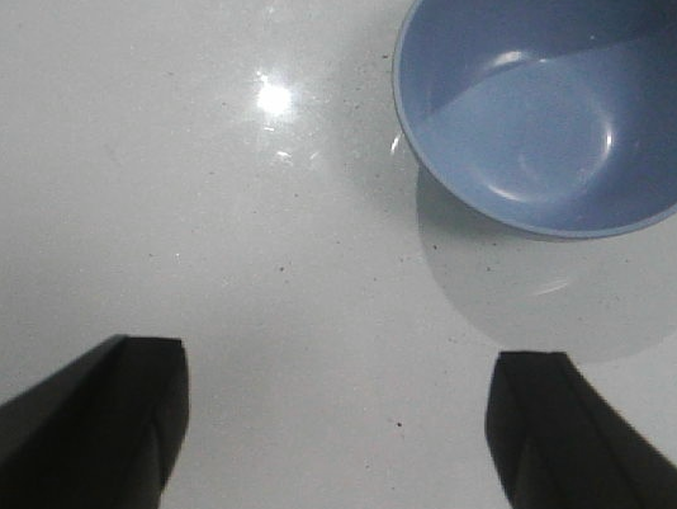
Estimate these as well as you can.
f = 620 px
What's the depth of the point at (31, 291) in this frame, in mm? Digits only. 293
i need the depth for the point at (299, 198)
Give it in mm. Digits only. 298
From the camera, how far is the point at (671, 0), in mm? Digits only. 261
